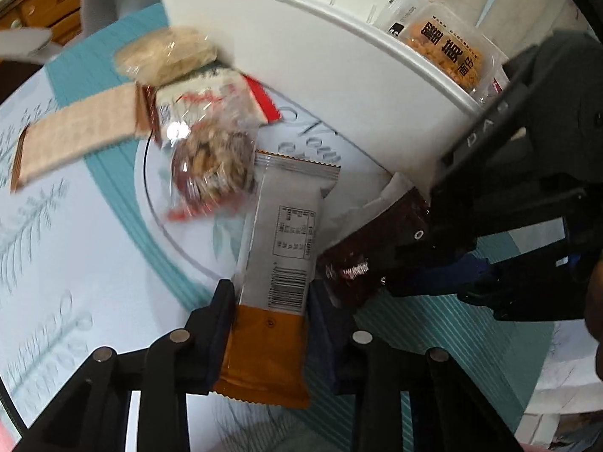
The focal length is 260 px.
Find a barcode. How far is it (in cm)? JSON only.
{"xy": [288, 283], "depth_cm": 10.6}
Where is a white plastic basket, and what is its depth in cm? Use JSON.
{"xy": [286, 14], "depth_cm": 10.9}
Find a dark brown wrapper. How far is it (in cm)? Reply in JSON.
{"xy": [347, 266], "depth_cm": 12.4}
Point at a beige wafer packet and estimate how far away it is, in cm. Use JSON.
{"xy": [114, 115], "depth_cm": 14.4}
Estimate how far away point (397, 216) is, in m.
0.124
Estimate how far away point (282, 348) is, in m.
0.096
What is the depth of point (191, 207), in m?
0.125
